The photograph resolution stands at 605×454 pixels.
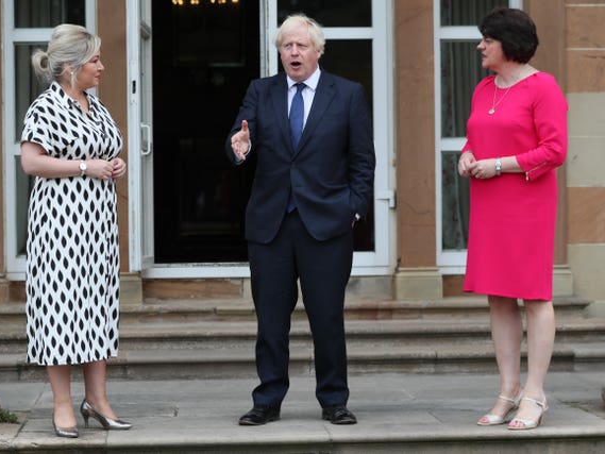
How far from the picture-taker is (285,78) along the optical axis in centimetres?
578

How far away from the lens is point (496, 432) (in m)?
5.44

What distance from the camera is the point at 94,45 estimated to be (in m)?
5.43

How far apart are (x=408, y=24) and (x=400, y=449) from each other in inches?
146

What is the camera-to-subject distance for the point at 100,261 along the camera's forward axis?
18.0 feet

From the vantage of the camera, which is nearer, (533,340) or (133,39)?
(533,340)

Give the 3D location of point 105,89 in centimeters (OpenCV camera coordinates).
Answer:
(-132, -92, 811)

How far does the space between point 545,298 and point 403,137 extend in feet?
9.46

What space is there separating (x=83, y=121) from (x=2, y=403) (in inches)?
70.7

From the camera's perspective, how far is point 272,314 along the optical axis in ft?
18.9

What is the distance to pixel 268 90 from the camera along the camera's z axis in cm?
577

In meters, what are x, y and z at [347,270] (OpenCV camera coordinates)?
(0.21, 0.21, 5.78)

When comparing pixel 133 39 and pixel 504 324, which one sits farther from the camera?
pixel 133 39

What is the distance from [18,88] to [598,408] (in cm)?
460

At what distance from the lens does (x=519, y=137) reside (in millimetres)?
5519

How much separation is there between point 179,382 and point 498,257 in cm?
238

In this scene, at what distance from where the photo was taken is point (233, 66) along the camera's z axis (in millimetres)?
14505

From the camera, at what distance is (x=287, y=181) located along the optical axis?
5.65m

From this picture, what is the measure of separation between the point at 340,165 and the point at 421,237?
2670 mm

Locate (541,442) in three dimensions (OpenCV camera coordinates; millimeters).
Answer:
(1068, 964, 5421)

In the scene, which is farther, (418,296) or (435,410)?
(418,296)
